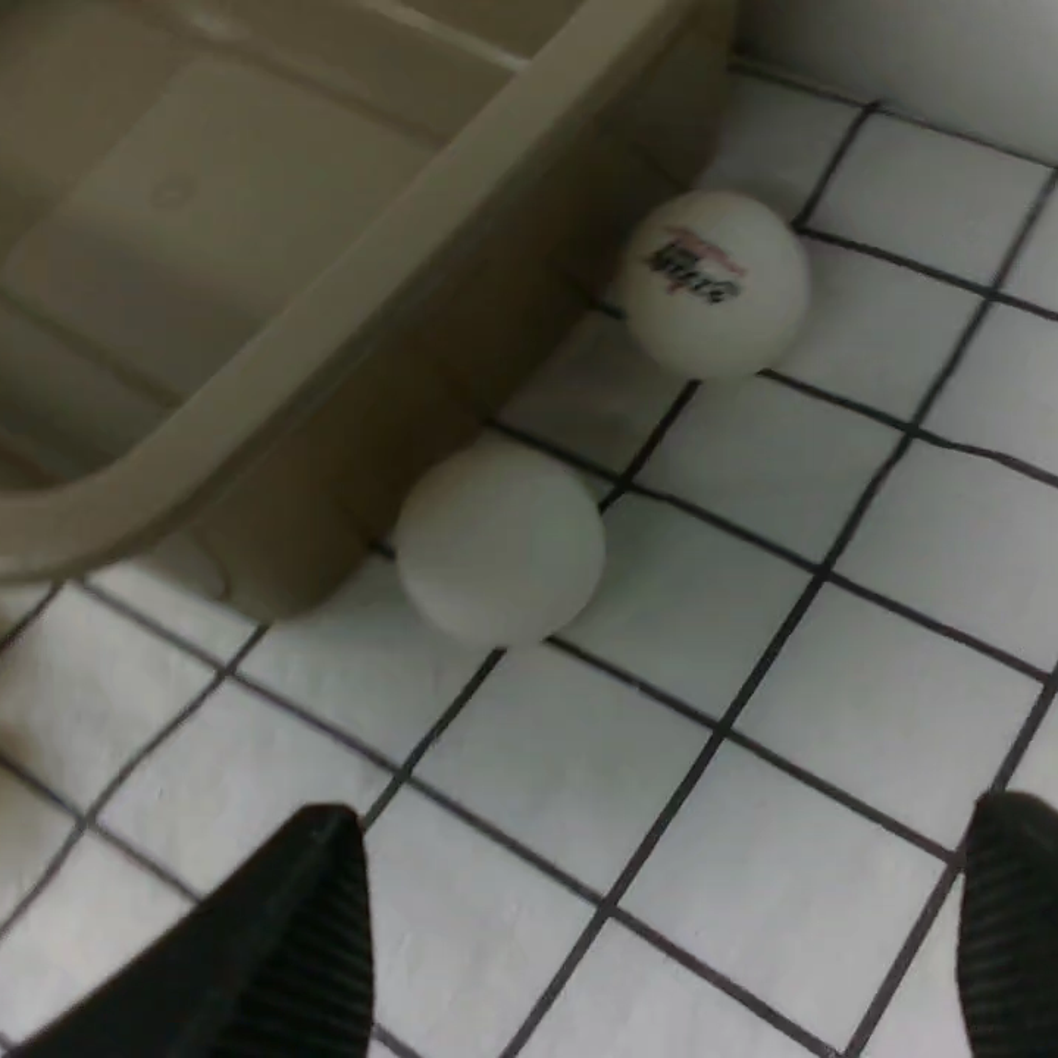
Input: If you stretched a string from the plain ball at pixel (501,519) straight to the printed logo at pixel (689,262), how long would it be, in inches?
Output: 2.7 in.
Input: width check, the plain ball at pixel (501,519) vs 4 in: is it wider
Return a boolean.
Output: False
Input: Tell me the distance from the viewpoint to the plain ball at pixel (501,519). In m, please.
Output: 0.269 m.
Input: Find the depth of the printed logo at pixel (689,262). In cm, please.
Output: 28.1 cm.
